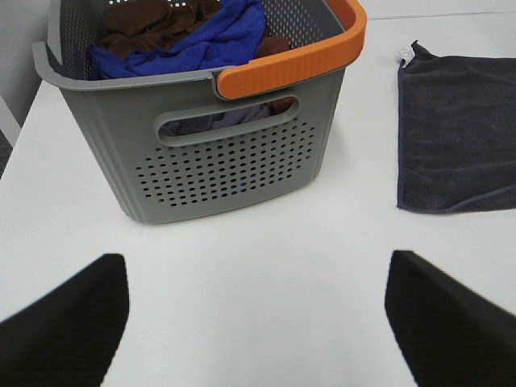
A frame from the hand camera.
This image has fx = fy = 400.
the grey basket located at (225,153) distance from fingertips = 24 centimetres
